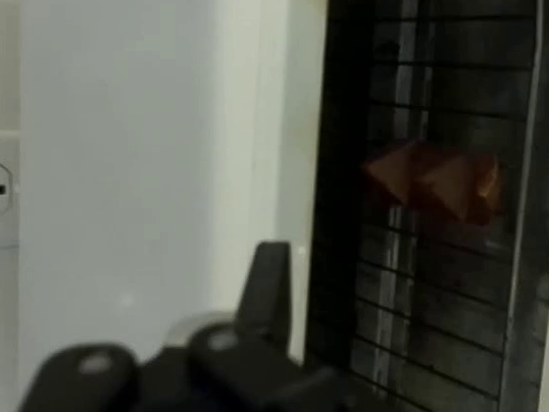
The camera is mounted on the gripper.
Query: Looking at this photo, what's the depth of pixel (x=392, y=71) (inches)? Round it. Reply in plain English.
Result: Around 14 inches.
Query: Need depth of pixel (x=209, y=127) from the camera. Measure in inches. Round it. Reply in plain English.
Result: It's roughly 9 inches from the lens.
Query: How far from pixel (x=394, y=25) is pixel (x=418, y=256) (inches)? Round it. Reply in plain English.
Result: Best guess: 5 inches.
Query: Which of pixel (x=418, y=256) or pixel (x=297, y=103) is the shorter distance from the camera? Reply in plain English.
Result: Looks like pixel (x=297, y=103).
Query: Looking at this photo, would you say pixel (x=370, y=83) is nearer to the camera than pixel (x=147, y=214)?
Result: no
